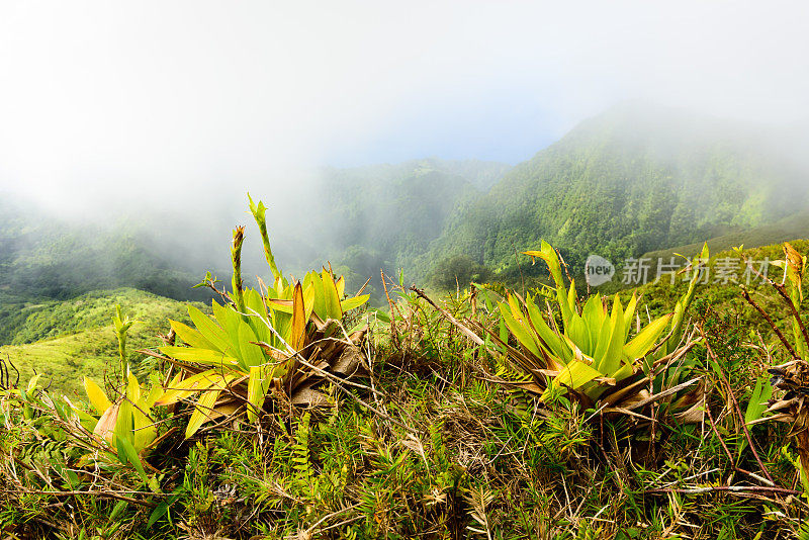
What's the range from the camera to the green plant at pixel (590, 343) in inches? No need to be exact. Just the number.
45

